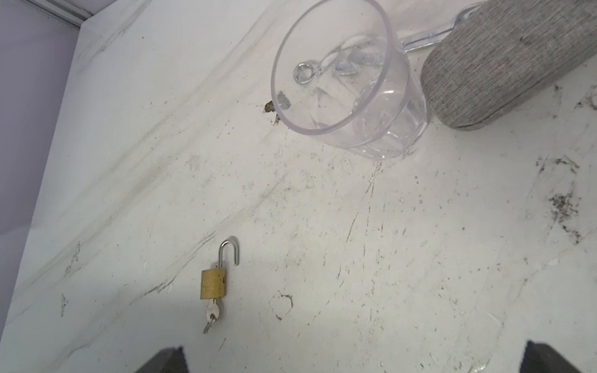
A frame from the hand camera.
Prompt: distance from camera to pixel (574,314)?
a) 27.5 cm
b) 17.5 cm
Response: b) 17.5 cm

Prompt: Pixel (583,342) is it farther from camera than pixel (70,112)?
a) No
b) Yes
Response: a) No

Prompt: Pixel (125,253) nearer to the lens than pixel (250,204)?
a) Yes
b) No
Response: b) No

Prompt: Can you tell how far pixel (381,335) is from the camera?
a) 13.4 cm
b) 7.4 cm
c) 4.1 cm
d) 24.2 cm
Response: d) 24.2 cm

Prompt: What's the distance from my viewpoint to pixel (220,347)?
a) 33.3 cm
b) 21.0 cm
Response: a) 33.3 cm

